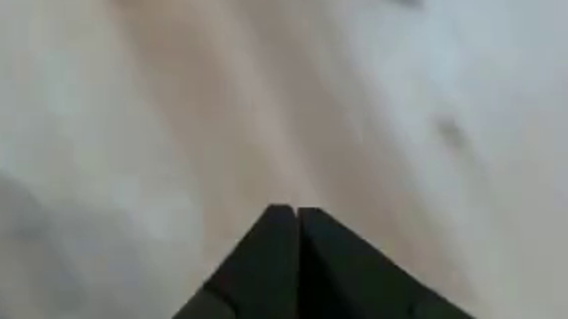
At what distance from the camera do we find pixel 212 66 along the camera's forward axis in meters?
0.27

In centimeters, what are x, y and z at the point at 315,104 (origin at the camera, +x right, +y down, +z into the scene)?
(1.2, -2.2, 26.2)

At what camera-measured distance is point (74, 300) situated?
26.5 cm

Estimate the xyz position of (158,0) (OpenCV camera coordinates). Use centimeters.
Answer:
(-5.3, -6.7, 26.7)

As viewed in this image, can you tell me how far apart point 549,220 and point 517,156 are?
0.087 feet

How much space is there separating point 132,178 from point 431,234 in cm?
12.1

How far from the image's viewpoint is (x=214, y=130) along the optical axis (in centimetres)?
26.4

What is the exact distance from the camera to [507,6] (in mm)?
259

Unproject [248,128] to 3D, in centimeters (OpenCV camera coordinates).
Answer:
(-1.5, -1.3, 26.3)

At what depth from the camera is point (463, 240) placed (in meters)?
0.26

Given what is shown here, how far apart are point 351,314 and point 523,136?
20.4 cm

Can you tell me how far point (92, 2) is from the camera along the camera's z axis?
26.9cm

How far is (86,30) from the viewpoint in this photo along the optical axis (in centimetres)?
26.9

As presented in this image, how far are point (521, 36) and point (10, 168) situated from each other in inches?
8.46

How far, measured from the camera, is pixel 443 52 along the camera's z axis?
0.852 feet

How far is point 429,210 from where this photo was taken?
0.846ft

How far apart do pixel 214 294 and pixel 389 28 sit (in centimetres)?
20.5

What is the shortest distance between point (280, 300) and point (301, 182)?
0.619 feet
